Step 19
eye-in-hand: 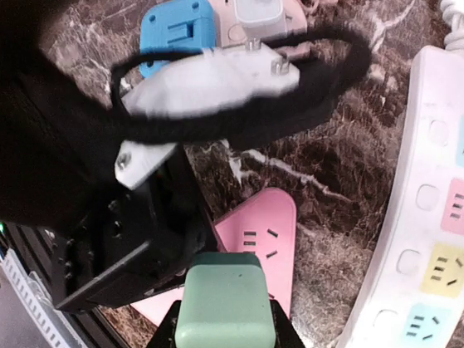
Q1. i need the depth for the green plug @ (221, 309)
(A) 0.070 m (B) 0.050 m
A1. A

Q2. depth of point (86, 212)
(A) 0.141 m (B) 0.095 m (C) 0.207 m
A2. B

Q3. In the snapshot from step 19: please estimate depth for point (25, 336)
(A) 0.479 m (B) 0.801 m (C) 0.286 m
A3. C

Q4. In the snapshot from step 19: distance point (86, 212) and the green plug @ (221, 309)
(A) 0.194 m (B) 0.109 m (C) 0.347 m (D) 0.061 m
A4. D

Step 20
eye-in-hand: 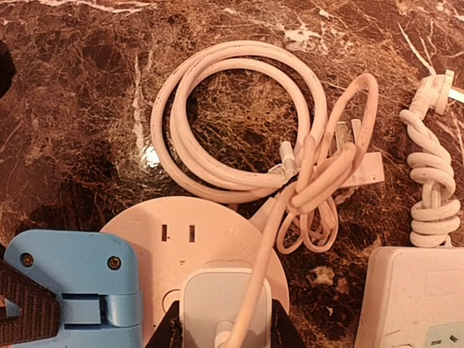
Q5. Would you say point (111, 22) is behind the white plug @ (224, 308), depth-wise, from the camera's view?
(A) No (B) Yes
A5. B

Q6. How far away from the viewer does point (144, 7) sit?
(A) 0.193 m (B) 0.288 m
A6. A

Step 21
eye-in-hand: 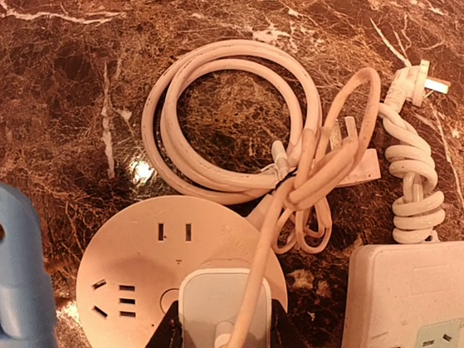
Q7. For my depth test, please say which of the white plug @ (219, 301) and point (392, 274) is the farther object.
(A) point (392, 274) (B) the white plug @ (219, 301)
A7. A

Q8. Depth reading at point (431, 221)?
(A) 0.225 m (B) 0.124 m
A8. B

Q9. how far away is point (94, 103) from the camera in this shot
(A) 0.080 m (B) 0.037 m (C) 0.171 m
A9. C

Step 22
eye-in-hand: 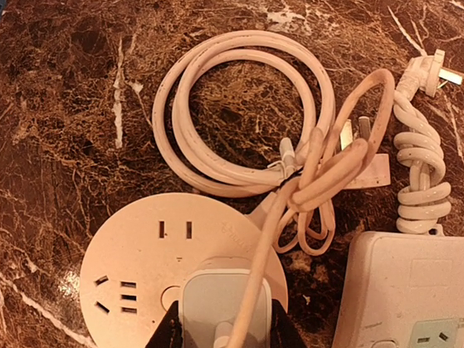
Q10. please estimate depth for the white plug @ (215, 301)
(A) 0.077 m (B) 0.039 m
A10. A

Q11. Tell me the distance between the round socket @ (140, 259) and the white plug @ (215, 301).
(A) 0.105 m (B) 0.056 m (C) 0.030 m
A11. B

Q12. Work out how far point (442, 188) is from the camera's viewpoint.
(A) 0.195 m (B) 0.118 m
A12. B

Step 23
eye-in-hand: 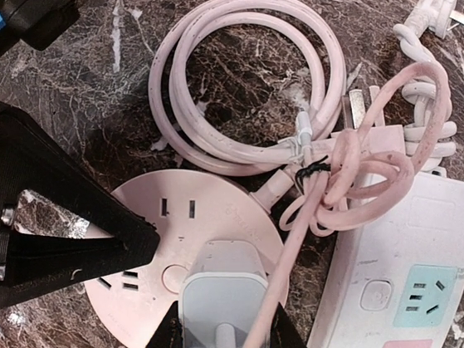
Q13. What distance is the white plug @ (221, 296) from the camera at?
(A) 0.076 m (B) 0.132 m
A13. A

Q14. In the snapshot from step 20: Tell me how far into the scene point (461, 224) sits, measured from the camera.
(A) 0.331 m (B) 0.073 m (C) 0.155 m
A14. C

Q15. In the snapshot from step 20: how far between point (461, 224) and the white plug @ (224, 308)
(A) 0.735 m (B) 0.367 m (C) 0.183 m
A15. C

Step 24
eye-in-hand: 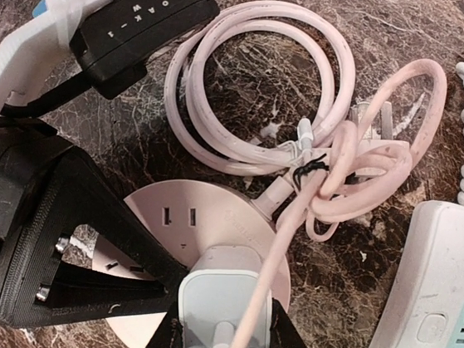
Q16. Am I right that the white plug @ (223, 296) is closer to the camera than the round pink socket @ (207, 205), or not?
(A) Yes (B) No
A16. A

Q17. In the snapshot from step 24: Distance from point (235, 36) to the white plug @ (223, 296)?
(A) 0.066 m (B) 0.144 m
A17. B

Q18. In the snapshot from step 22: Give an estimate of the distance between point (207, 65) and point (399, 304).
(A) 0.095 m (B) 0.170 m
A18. B

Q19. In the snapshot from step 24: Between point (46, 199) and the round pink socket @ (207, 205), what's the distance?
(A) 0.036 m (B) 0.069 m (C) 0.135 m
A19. B

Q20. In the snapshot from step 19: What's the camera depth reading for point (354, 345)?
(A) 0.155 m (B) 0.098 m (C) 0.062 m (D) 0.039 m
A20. A

